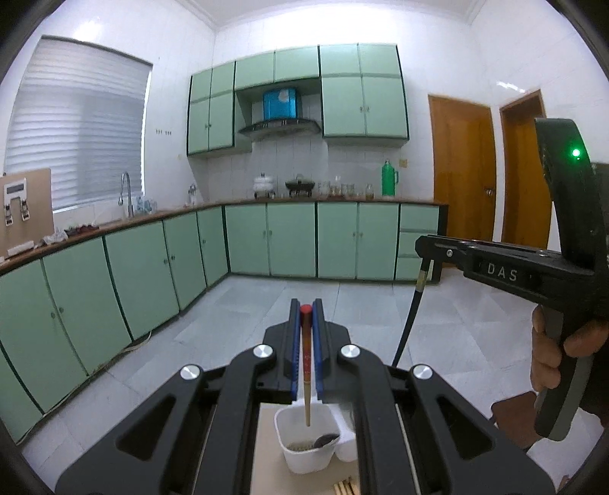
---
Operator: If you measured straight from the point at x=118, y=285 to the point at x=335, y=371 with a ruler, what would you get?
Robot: 59.5 in.
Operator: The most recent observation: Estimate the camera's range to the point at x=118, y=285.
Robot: 41.6 in.
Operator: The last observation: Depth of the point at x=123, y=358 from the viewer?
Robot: 39.9 in.
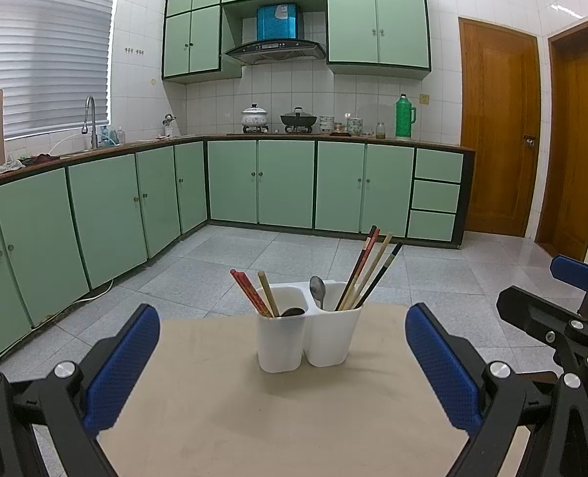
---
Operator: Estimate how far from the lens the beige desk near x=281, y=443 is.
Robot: 12.3 in.
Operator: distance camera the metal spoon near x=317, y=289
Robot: 17.5 in.
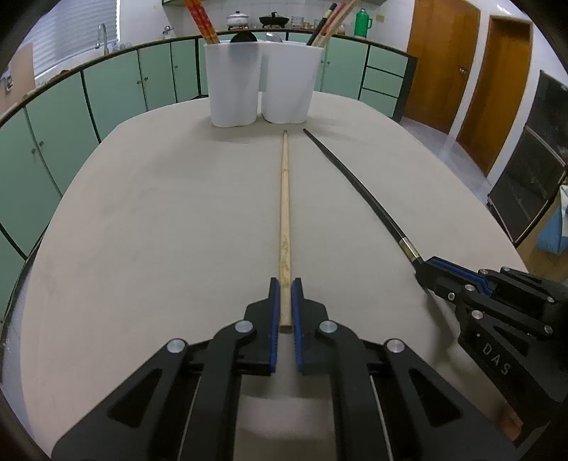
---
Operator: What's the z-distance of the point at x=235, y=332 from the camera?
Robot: 3.0 in.
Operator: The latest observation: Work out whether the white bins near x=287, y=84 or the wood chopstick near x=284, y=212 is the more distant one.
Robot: The white bins.
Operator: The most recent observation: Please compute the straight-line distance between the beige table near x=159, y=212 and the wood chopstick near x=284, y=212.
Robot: 4.1 in.
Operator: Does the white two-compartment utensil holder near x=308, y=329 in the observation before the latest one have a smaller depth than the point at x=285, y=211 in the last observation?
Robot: No.
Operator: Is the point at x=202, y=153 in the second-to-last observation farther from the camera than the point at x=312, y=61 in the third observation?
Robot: Yes.
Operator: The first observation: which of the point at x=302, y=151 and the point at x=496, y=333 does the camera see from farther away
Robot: The point at x=302, y=151.
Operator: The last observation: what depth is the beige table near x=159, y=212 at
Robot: 6.3 in.
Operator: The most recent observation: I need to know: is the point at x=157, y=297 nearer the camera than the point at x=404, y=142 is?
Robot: Yes.
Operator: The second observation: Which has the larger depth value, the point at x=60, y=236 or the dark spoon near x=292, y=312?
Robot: The point at x=60, y=236.
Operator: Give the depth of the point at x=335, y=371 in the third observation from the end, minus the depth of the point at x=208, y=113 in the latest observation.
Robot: -9.0 in.
